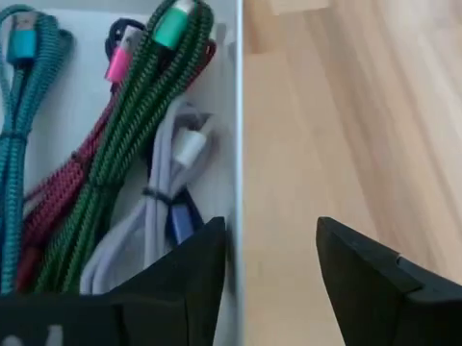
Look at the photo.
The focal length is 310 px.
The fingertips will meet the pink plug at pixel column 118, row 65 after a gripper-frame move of 71 millimetres to the left, 53 millimetres up and 60 millimetres forward.
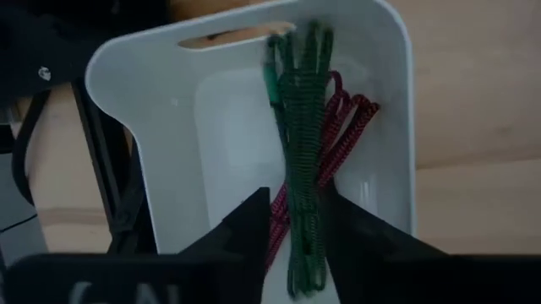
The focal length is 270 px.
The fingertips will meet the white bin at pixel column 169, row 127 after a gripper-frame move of 79 millimetres to the left, 10 millimetres up and 81 millimetres forward.
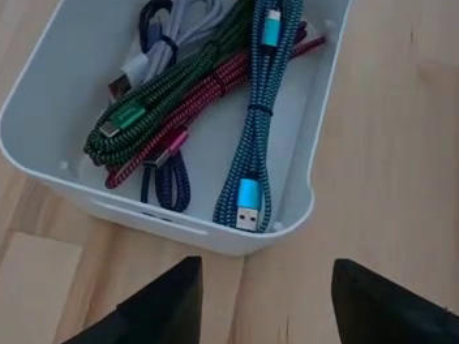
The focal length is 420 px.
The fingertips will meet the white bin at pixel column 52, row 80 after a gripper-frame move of 99 millimetres to the left, 44 millimetres up and 114 millimetres forward.
